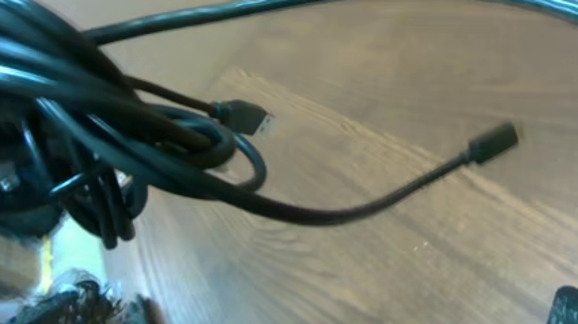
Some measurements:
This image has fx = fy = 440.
Prompt: What is the projected distance from the fingertips to the small black plug near (498, 140) along the approach direction? Round it. Tell me briefly.
Response: Looks like 0.34 meters.

Prompt: left or right to line up w/ the small black plug near (498, 140)? Tell me briefly.
Response: Right, as far as I can tell.

